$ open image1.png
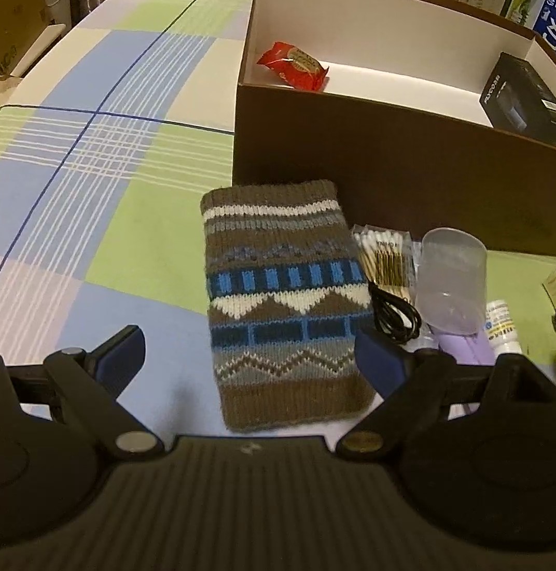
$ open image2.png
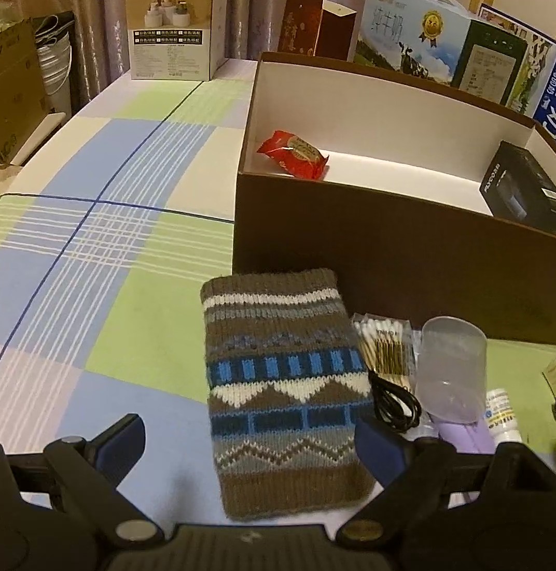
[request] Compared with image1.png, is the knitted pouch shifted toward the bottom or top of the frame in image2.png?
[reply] Bottom.
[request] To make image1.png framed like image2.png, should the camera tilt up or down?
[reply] Up.
